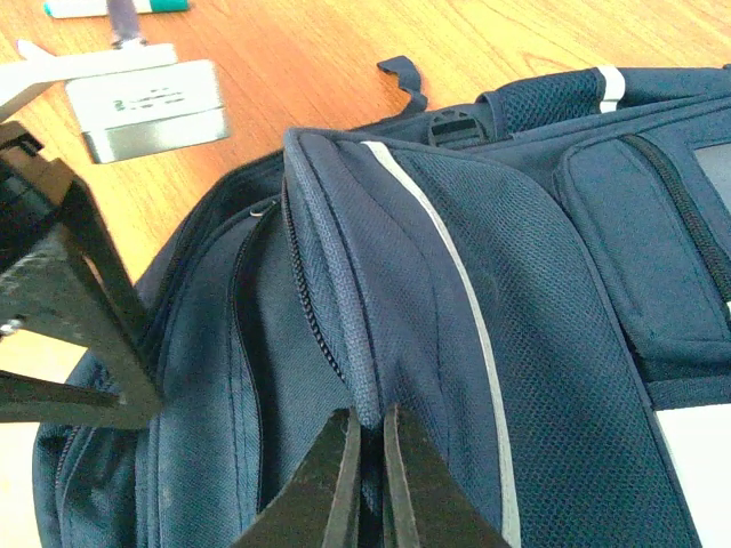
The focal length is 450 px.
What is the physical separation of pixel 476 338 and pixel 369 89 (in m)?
0.268

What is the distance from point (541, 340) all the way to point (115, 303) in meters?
0.177

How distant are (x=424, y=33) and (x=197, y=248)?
28.4 cm

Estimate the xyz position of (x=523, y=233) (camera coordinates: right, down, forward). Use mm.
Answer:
(65, -16, 184)

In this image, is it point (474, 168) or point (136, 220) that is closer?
point (474, 168)

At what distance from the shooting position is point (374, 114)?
344 mm

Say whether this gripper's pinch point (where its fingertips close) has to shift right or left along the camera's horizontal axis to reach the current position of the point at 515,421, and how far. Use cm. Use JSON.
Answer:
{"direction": "right", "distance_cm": 4.9}

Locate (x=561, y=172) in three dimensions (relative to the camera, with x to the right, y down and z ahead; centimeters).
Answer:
(9.3, -4.8, 21.3)

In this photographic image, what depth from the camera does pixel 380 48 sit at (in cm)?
37.2

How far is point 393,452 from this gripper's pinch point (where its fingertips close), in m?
0.022

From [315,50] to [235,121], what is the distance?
0.309 feet

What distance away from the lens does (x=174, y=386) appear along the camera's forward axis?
18.3 cm

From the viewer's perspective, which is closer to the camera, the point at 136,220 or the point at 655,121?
the point at 655,121

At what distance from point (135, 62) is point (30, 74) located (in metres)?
0.027

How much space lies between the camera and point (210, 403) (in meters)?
0.177

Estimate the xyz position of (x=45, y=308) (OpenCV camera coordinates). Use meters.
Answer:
(-0.094, 0.010, 0.129)

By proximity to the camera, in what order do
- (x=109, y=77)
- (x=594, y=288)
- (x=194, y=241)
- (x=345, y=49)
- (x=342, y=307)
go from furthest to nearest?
(x=345, y=49) > (x=194, y=241) > (x=594, y=288) > (x=109, y=77) > (x=342, y=307)

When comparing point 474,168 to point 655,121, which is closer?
point 474,168

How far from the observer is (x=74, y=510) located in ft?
0.602

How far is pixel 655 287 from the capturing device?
0.185 meters

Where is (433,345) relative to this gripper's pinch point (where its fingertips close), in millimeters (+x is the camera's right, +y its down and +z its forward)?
(18, -13, 34)

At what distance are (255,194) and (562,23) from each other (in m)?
0.321

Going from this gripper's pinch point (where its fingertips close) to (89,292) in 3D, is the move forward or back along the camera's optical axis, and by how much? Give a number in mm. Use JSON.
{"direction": "forward", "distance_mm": 39}

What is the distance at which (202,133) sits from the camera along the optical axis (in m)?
0.143

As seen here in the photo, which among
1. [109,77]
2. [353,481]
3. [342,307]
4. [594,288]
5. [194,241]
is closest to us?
[353,481]

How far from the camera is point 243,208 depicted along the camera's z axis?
22.1 centimetres

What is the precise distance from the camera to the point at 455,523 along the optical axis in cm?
5.4
